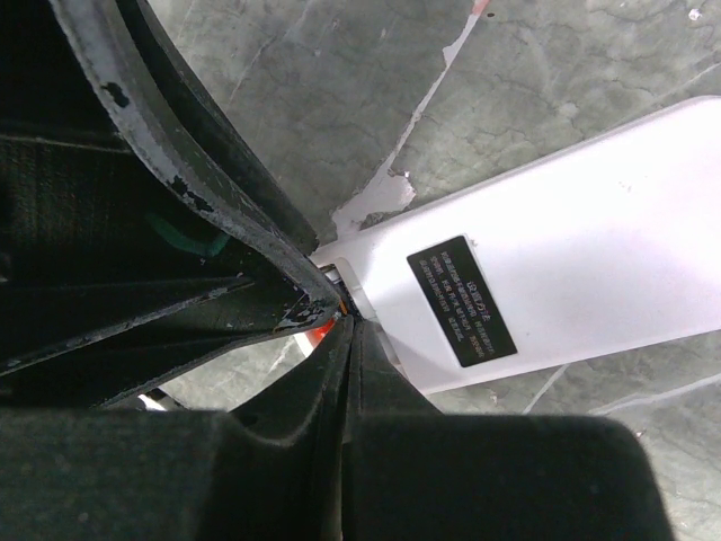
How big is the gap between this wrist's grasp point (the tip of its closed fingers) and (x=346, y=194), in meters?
0.041

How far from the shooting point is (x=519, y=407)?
0.161 m

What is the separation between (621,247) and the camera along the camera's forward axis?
0.376ft

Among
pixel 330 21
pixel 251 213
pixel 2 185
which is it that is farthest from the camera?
pixel 330 21

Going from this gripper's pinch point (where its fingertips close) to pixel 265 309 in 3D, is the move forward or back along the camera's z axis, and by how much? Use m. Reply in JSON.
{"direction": "back", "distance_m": 0.034}

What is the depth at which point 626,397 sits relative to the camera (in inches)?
5.85

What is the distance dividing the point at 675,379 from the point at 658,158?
73 millimetres

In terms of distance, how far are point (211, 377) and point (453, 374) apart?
0.342ft

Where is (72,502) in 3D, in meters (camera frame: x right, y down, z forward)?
(-0.018, 0.014, 0.030)

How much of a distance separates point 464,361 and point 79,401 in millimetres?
95

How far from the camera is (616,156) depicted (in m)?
0.108

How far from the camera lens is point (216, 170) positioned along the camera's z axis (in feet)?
0.268

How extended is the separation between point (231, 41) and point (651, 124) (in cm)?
11.4

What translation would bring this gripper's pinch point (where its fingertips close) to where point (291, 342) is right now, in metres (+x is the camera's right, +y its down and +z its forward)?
(-0.023, 0.008, 0.030)

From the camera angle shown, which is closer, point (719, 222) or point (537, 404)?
point (719, 222)

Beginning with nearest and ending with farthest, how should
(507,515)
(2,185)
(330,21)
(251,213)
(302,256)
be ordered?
(507,515), (2,185), (251,213), (302,256), (330,21)

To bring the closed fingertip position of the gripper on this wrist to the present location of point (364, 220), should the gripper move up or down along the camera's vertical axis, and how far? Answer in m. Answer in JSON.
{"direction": "up", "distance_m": 0.034}

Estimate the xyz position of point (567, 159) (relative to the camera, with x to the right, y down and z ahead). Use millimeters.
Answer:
(48, -26, 113)

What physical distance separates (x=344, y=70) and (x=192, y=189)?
0.276 feet

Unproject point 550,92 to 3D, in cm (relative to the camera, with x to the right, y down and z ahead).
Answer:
(4.9, -4.6, 12.4)

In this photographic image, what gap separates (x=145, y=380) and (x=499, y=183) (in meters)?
0.092

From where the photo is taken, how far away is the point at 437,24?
4.94 inches

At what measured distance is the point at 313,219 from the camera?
157 mm

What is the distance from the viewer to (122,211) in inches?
3.06

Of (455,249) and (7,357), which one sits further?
(455,249)

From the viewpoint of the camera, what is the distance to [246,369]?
0.191 m

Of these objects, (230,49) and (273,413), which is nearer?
(273,413)
